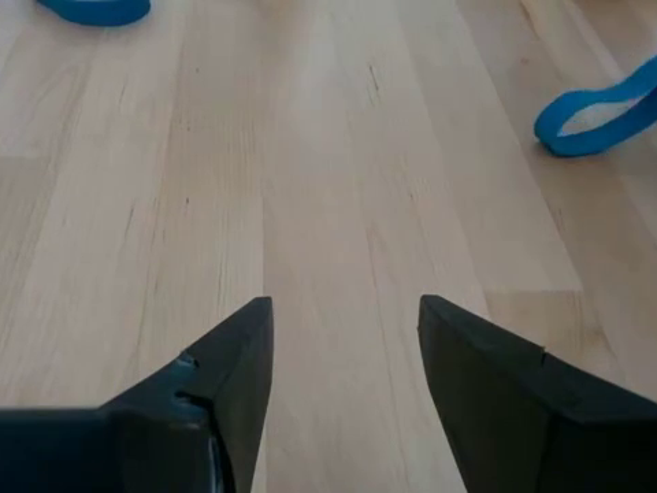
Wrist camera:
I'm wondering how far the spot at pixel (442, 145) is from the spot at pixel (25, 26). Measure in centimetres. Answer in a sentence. The estimated distance from the spot at pixel (442, 145) to the spot at pixel (25, 26) is 25.2cm.
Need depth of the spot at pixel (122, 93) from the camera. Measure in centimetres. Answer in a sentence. Along the camera's viewing axis, the spot at pixel (122, 93) is 23.1cm out.
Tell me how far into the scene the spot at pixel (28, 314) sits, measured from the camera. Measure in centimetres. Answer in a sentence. Seen from the camera, the spot at pixel (28, 314) lies at a depth of 16.1cm.
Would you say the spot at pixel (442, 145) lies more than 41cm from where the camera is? No.
